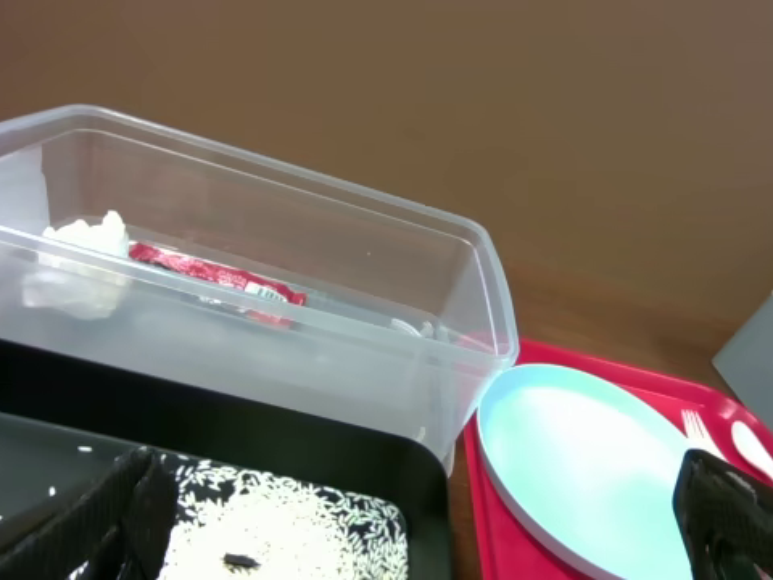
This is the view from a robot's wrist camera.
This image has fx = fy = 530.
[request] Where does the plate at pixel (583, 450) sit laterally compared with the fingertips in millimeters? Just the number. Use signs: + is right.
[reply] +113
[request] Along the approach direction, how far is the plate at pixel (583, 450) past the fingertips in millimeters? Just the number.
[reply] 217
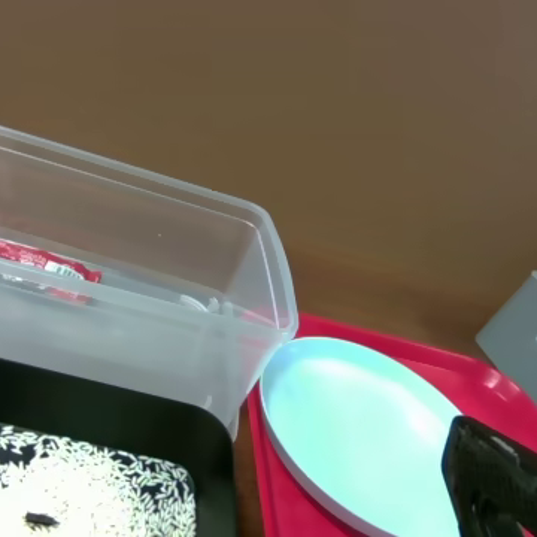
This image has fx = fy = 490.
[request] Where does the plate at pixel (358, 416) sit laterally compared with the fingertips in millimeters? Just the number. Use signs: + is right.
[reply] +114
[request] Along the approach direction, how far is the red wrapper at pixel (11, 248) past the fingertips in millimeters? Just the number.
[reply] 302
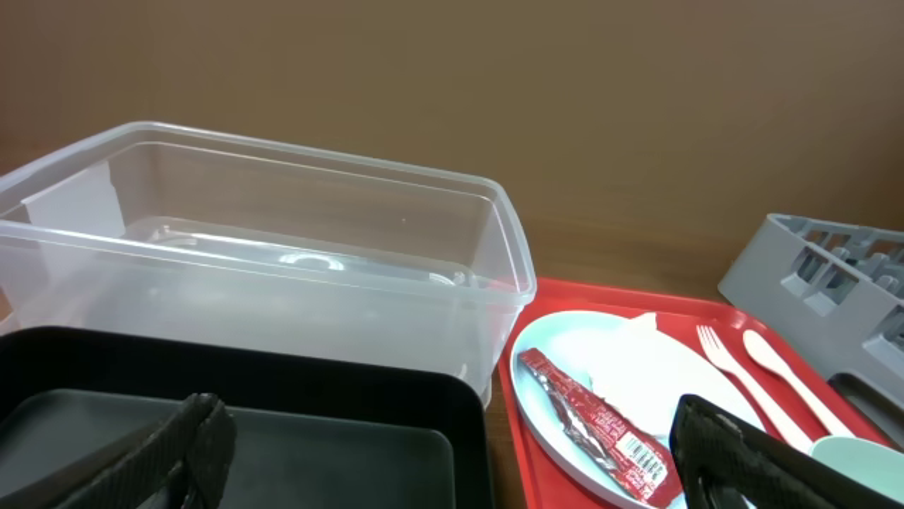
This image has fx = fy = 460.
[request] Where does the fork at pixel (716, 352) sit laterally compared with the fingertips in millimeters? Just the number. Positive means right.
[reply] +241
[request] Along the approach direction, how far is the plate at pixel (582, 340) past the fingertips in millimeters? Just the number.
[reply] 252
